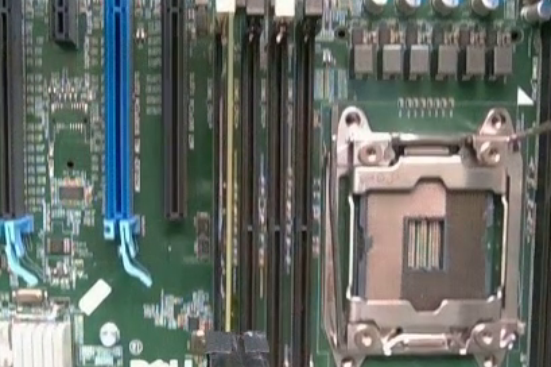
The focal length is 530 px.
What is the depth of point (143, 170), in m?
0.203
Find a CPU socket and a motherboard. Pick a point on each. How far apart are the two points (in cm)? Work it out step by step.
CPU socket: pixel (425, 208), depth ≈ 20.2 cm
Motherboard: pixel (224, 91), depth ≈ 19.8 cm
Gap in the image plane ≈ 8.9 cm
Depth gap = 20.2 - 19.8 = 0.4 cm
Distance = sqrt(gap in the image plane^2 + depth gap^2) = sqrt(8.9^2 + 0.4^2) = 8.9 cm
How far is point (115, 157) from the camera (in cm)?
19.7
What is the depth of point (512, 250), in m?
0.205
